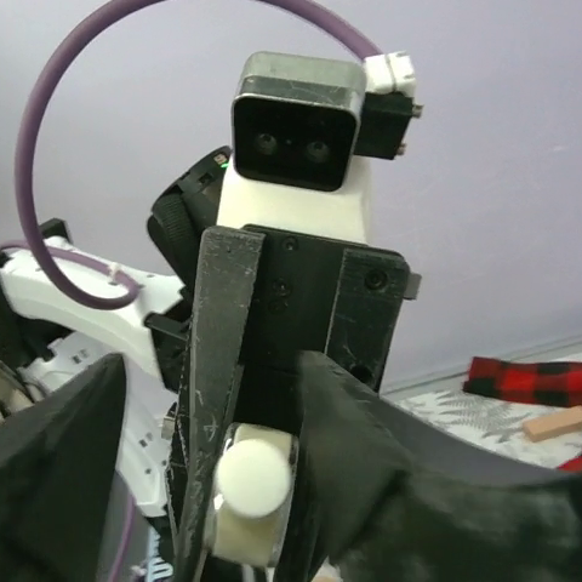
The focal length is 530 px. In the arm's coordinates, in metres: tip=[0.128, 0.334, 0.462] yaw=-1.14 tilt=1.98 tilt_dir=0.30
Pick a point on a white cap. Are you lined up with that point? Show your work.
White cap: at (254, 473)
Where the gripper would land if it went straight down: (234, 421)
Offset right in the picture ≈ 0.009 m
Offset up in the picture ≈ -0.045 m
Picture right, in the arm's axes = (cos(yaw), sin(yaw)) = (cos(-1.14), sin(-1.14)) = (0.418, -0.909)
Picture up, in the arm's axes = (-sin(yaw), cos(yaw)) = (0.909, 0.418)
Move = offset right × picture right + offset up × picture up = 0.009 × (0.418, -0.909) + (-0.045) × (0.909, 0.418) = (-0.037, -0.027) m
Target = tip + move = (0.128, 0.334) + (-0.037, -0.027) = (0.091, 0.307) m
Length of the move = √((-0.037)² + (-0.027)²) = 0.046 m
Lined up (within 0.02 m)? 0.046 ≥ 0.02, so no
